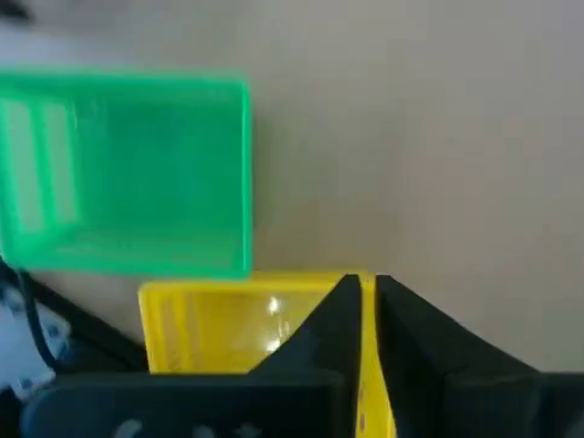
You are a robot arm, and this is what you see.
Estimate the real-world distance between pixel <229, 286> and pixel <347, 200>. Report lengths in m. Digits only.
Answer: 0.11
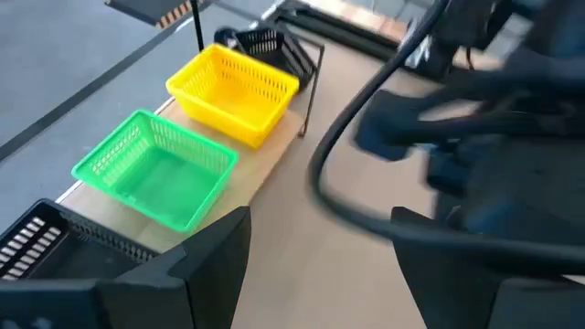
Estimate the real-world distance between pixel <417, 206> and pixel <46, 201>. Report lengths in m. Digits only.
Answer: 0.48
